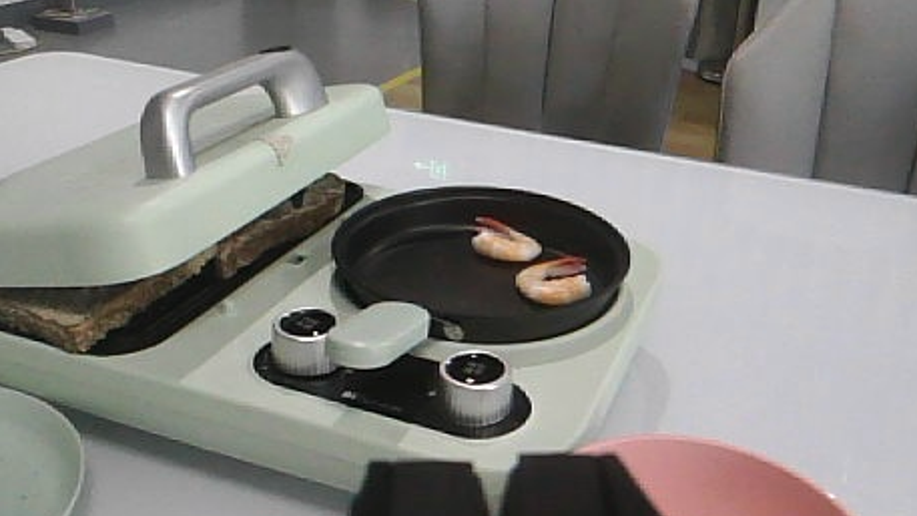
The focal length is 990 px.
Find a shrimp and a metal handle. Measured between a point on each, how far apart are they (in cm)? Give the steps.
Shrimp: at (550, 284), depth ≈ 53.6 cm
Metal handle: at (287, 75), depth ≈ 54.4 cm
Gap in the image plane ≈ 18.4 cm
Depth gap = 54.4 - 53.6 = 0.8 cm
Total distance = √(gap in the image plane² + depth gap²) = √(18.4² + 0.8²) = 18.4 cm
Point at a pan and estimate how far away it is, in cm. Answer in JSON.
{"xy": [404, 249], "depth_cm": 58.4}
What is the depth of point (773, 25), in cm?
124.9
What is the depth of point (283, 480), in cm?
47.6
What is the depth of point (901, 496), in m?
0.490
